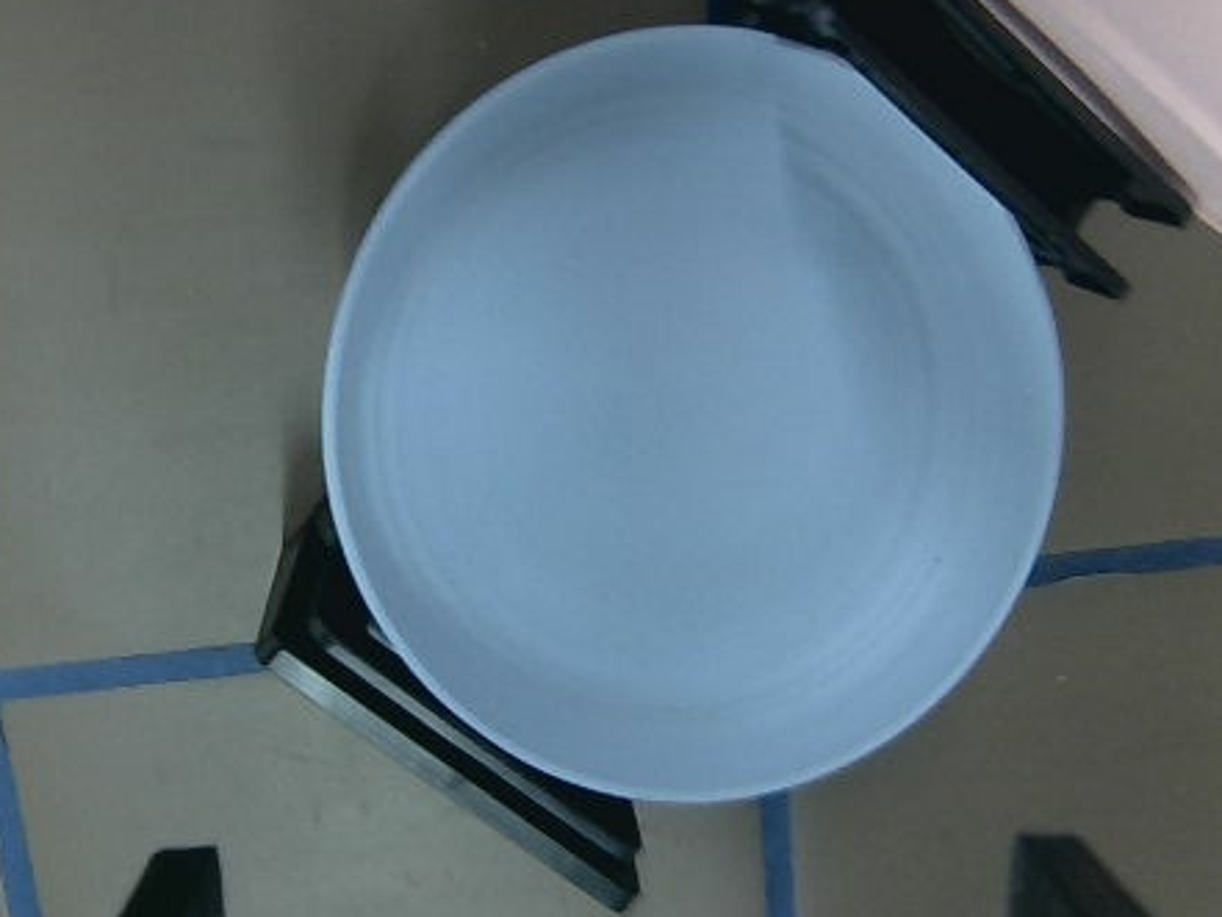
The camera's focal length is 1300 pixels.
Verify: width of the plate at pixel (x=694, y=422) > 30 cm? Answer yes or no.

No.

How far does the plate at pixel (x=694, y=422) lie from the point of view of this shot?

37.4 cm.

